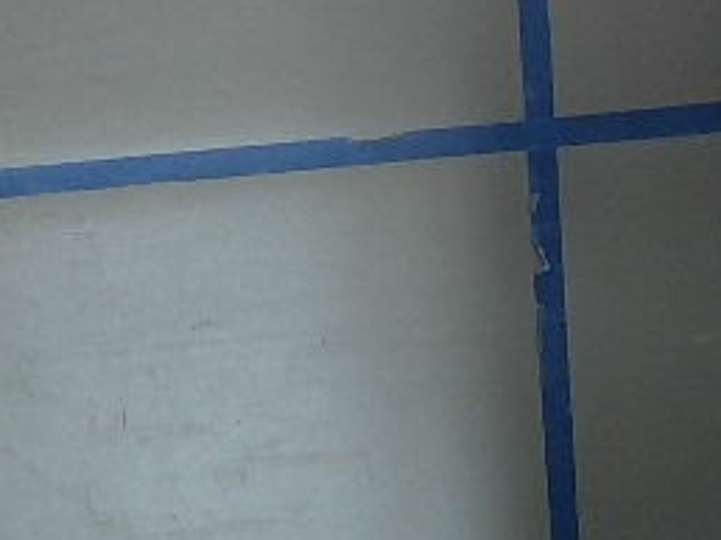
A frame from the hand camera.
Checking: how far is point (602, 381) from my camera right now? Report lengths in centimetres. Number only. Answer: 45.2
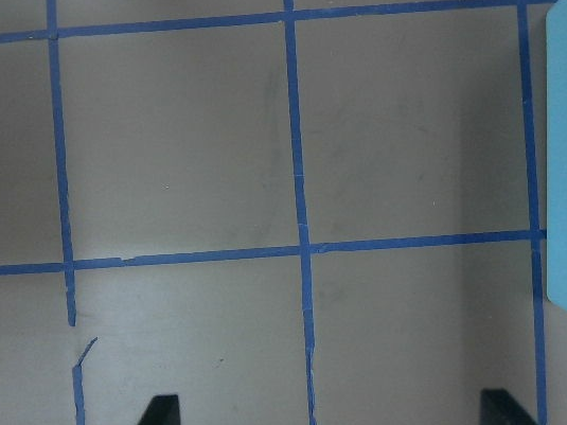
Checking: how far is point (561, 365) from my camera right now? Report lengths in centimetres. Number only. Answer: 50.7
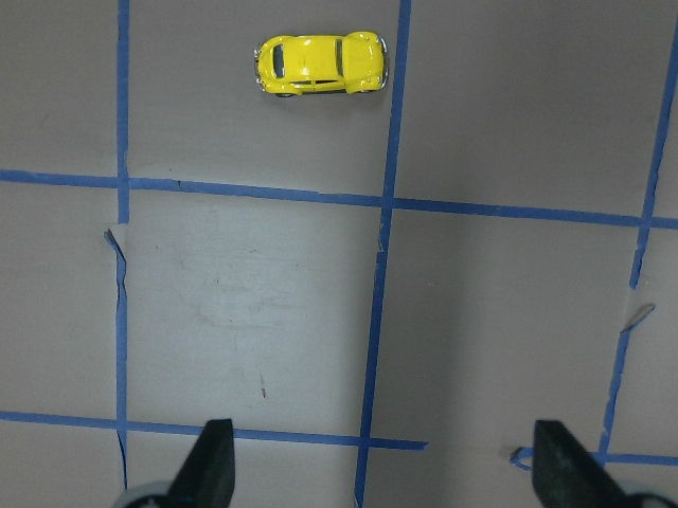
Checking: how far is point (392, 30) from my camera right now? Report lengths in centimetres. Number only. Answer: 42.8
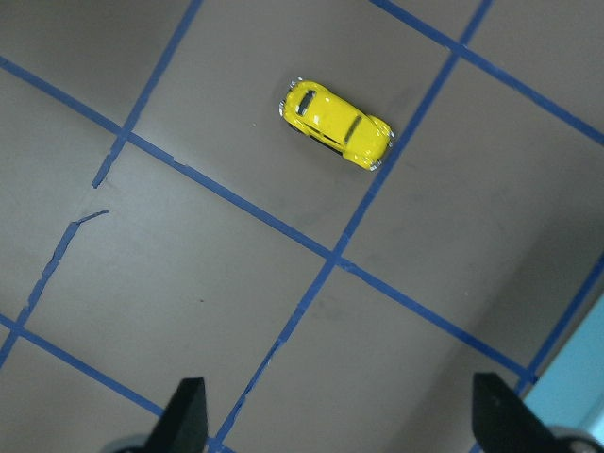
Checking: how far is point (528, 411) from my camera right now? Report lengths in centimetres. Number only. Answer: 11.9
